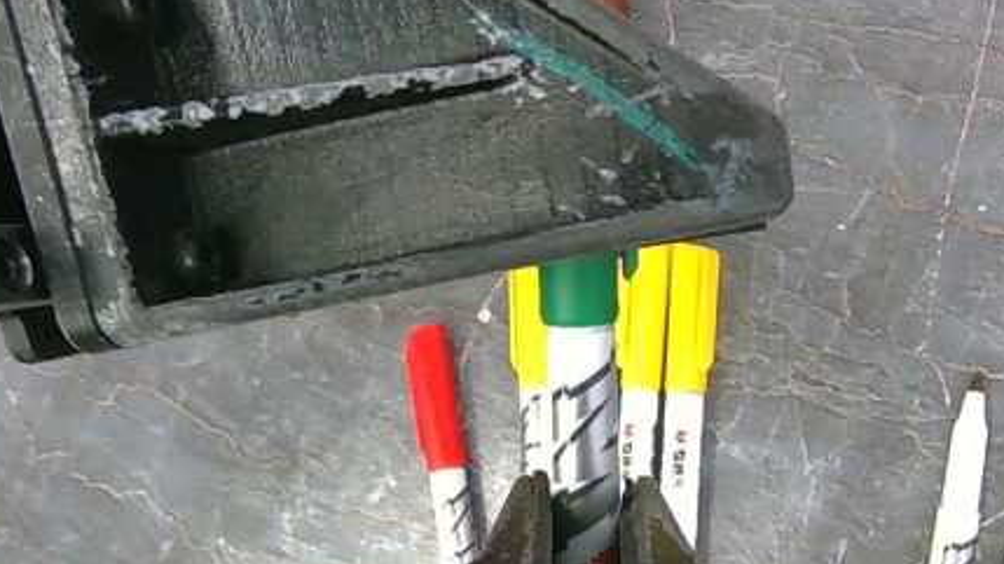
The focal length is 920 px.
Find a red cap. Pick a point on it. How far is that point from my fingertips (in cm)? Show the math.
Where the fingertips would meet: pixel (592, 506), depth ~ 14.9 cm
Red cap: pixel (429, 363), depth ~ 25.8 cm
Ahead = object depth - fingertip depth = 25.8 - 14.9 = 10.9 cm
Right of the fingertips ~ -4.7 cm
Down from the fingertips ~ -2.8 cm
Total distance = sqrt(ahead**2 + right**2 + down**2) = sqrt(10.9**2 + (-4.7)**2 + (-2.8)**2) = 12.2 cm
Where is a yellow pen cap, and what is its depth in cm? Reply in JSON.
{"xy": [523, 354], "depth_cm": 25.3}
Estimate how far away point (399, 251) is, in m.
0.113
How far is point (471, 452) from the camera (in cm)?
26.2
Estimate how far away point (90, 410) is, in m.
0.299
